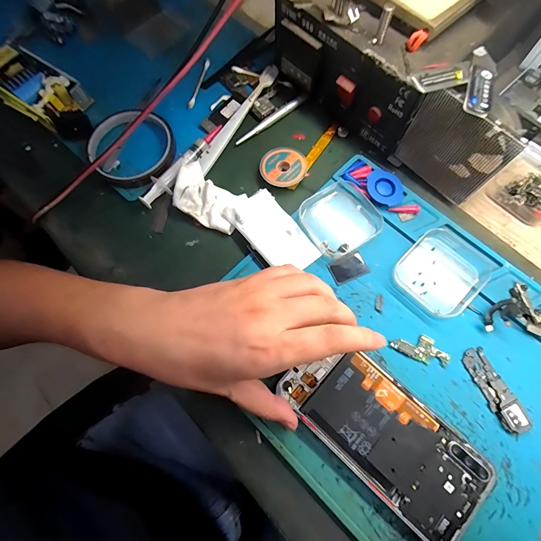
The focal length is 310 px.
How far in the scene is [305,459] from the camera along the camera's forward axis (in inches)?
9.10

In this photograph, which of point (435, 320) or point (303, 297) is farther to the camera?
point (435, 320)

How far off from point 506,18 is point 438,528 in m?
0.398

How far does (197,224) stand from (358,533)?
0.892 feet

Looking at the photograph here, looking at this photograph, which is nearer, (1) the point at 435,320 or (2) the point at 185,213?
(1) the point at 435,320

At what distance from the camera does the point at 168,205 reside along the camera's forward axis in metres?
0.303

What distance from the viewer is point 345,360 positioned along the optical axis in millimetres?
245

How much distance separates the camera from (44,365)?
3.126ft

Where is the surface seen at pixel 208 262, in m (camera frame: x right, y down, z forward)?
(-0.057, -0.007, 0.287)

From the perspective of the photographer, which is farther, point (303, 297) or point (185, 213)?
point (185, 213)

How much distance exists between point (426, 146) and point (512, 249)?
124 mm

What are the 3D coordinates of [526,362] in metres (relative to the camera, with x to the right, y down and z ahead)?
(0.205, 0.074, 0.250)

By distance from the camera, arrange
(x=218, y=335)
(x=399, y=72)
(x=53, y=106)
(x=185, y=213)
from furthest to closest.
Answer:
1. (x=53, y=106)
2. (x=185, y=213)
3. (x=399, y=72)
4. (x=218, y=335)

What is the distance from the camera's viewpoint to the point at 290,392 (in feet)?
0.775

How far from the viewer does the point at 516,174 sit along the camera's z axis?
309 millimetres

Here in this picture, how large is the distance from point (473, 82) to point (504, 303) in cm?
17.5

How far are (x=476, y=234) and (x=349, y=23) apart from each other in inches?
8.37

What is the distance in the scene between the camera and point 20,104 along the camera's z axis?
31.2 cm

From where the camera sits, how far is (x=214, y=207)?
0.296 metres

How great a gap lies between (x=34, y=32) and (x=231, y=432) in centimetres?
50.0

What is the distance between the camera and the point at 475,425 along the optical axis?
0.779 ft

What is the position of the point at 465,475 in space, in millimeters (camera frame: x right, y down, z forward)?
(138, 145, 220)

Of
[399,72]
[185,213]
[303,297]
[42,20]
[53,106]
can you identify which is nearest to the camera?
[303,297]
